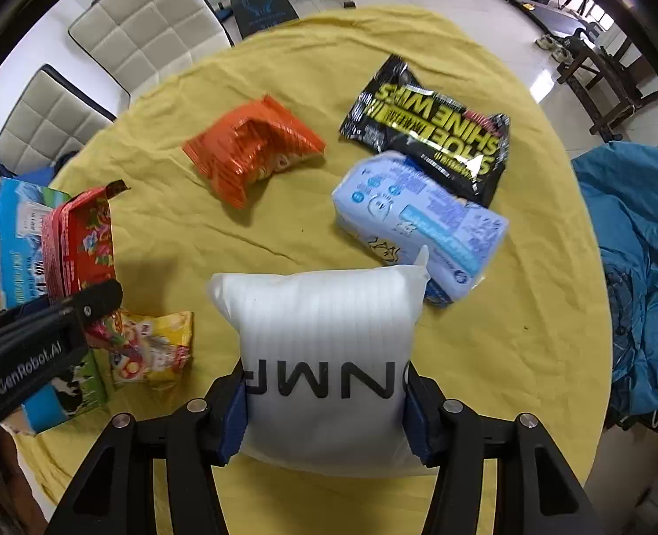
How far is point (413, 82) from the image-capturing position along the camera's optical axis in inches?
6.08

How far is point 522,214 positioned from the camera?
0.144 metres

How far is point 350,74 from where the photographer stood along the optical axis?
6.60 inches

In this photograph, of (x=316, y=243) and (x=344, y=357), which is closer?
(x=344, y=357)

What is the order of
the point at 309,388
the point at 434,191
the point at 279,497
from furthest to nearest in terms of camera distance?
the point at 279,497 → the point at 434,191 → the point at 309,388

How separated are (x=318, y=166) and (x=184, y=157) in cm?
11.2

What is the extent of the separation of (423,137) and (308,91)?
91 millimetres

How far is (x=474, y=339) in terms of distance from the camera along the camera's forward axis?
0.465 feet

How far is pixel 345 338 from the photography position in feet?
0.287

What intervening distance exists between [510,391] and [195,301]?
224mm

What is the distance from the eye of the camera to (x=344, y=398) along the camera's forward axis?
8.4cm

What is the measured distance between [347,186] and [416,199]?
36 mm

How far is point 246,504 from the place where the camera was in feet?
0.500

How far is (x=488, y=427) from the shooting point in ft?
0.207

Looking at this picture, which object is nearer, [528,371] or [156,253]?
[528,371]

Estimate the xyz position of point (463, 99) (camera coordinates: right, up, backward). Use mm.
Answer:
(100, 127, -155)

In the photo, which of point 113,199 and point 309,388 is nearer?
point 309,388

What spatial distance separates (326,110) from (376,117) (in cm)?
3.6

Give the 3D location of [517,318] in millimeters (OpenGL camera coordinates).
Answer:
(120, -30, -139)

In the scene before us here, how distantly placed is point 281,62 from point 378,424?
254mm

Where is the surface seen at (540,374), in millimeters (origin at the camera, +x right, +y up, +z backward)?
(145, -70, -132)

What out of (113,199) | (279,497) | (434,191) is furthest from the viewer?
(113,199)

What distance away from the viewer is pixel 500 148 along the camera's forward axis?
0.463 feet
